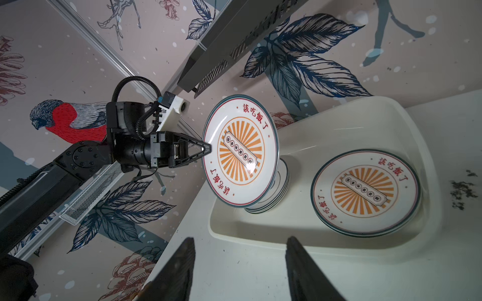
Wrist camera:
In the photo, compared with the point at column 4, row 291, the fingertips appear higher.
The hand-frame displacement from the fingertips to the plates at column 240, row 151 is 0.3 cm right, 5.0 cm down and 19.9 cm forward.
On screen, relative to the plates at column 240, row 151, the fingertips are lower.
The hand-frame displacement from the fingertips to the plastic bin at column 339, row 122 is 26.1 cm right, 5.4 cm down and 35.4 cm forward.
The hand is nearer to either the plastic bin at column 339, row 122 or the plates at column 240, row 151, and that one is the plates.
